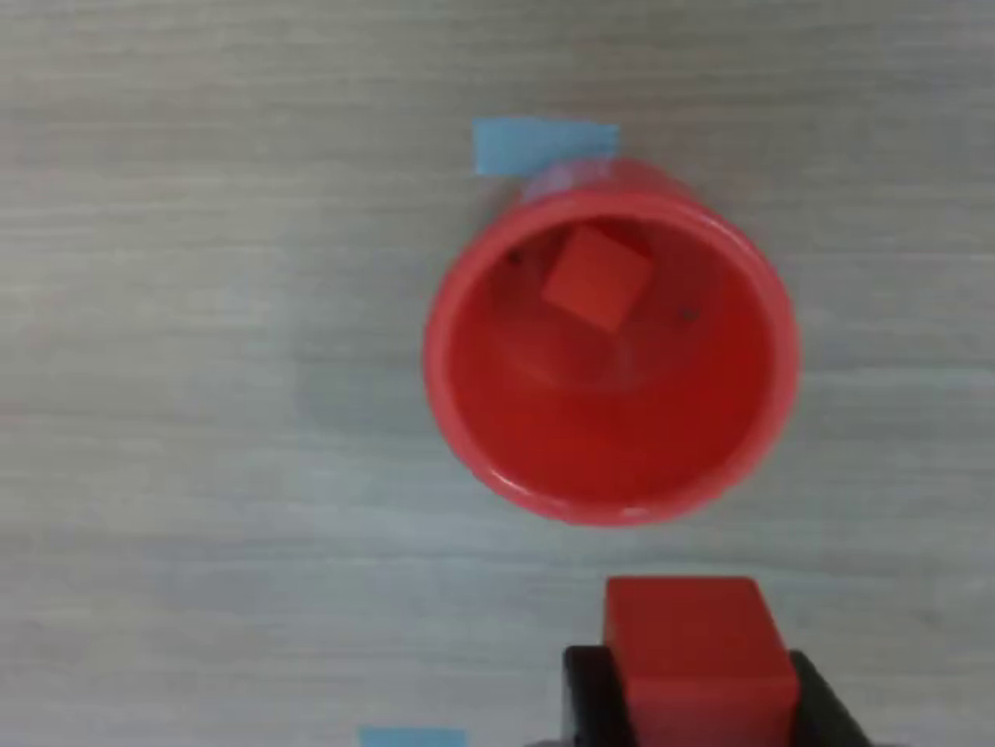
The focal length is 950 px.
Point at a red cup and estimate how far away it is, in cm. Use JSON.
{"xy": [537, 364], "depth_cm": 31.9}
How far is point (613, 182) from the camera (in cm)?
24.0
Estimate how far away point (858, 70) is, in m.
0.277
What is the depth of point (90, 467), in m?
0.355
